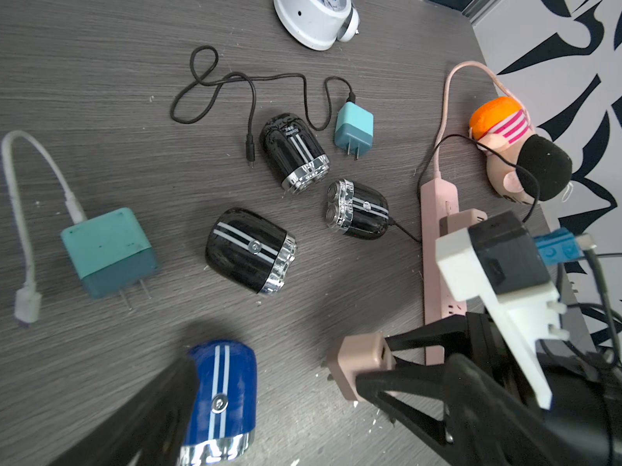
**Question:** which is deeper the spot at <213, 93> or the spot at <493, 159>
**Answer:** The spot at <493, 159>.

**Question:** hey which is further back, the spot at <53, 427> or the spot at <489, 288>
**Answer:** The spot at <53, 427>.

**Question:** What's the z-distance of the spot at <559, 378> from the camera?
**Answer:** About 5.9 in.

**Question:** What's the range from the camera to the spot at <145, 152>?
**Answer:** About 8.6 in.

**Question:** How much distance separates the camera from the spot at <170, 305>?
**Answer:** About 8.0 in.

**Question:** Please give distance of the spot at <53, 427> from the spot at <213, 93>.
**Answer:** About 10.4 in.

